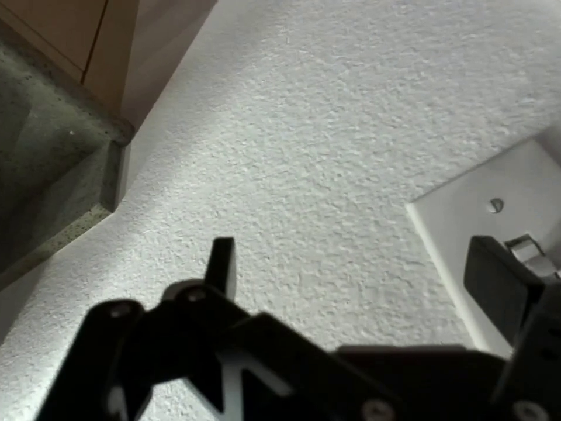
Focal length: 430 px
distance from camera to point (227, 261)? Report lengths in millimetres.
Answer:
about 135 mm
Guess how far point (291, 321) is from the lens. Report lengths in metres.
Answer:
about 0.231 m
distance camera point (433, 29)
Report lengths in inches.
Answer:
about 11.6 in
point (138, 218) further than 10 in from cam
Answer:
yes
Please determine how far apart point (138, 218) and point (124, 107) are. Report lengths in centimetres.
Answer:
about 23.7 cm
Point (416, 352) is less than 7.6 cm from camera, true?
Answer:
no
